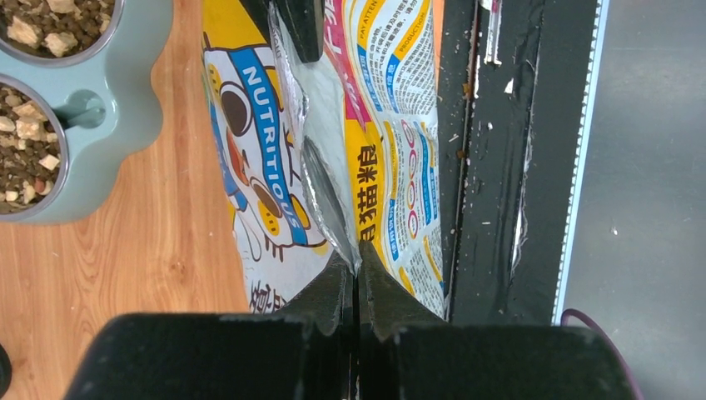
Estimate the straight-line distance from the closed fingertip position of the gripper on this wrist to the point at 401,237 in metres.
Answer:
0.04

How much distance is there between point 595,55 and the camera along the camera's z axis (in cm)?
37.0

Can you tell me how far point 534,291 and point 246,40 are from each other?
396mm

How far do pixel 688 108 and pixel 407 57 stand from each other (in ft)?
1.25

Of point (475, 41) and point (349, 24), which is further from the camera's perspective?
point (475, 41)

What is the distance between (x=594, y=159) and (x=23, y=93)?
0.57 metres

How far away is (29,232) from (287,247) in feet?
1.25

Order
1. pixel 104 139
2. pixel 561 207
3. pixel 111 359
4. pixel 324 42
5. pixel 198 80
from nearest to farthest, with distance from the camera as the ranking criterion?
pixel 111 359 < pixel 324 42 < pixel 104 139 < pixel 198 80 < pixel 561 207

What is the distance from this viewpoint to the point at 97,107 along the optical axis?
321 millimetres

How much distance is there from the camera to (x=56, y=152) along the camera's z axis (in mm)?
346

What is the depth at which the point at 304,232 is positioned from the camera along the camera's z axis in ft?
0.57

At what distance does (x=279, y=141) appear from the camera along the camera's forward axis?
0.16m

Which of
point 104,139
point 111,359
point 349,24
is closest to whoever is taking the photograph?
point 111,359

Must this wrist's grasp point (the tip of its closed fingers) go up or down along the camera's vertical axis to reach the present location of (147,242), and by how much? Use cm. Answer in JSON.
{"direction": "down", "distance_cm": 2.5}

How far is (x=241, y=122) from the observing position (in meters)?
0.18

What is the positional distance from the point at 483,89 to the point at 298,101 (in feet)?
1.03

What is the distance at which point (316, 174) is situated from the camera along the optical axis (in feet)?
0.39

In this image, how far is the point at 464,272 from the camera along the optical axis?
1.342 ft

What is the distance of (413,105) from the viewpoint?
8.08 inches

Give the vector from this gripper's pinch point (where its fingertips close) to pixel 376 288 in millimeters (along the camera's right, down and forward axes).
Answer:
(6, 6, -52)

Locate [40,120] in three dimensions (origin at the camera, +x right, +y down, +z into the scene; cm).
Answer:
(-29.3, -7.6, 32.6)

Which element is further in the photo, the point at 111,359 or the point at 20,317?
the point at 20,317

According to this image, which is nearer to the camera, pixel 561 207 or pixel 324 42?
pixel 324 42

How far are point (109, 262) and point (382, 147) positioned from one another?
0.38m

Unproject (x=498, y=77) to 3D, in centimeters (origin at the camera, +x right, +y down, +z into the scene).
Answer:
(14.5, -13.2, 37.4)

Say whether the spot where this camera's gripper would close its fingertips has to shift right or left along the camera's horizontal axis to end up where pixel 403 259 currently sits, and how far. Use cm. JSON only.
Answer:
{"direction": "right", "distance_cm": 2.4}

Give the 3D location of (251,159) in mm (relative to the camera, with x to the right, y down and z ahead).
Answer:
(-55, -22, 181)
